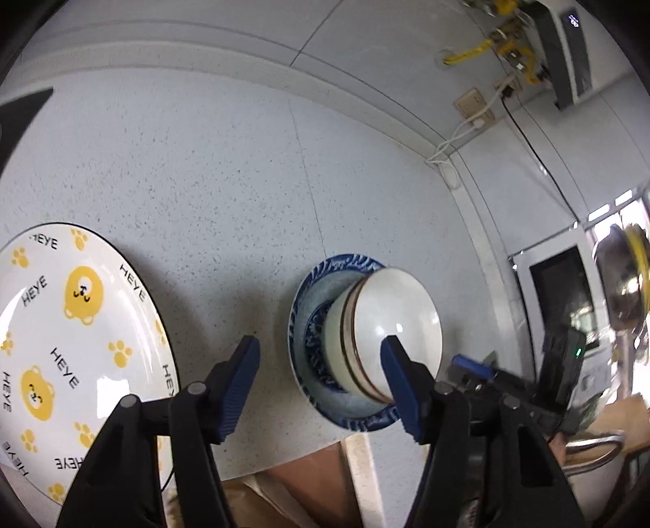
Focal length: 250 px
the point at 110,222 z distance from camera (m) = 0.160
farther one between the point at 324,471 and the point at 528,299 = point at 528,299
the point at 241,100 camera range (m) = 0.307
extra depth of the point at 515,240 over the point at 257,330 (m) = 0.298
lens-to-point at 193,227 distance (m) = 0.208
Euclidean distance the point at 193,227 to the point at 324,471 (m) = 0.265
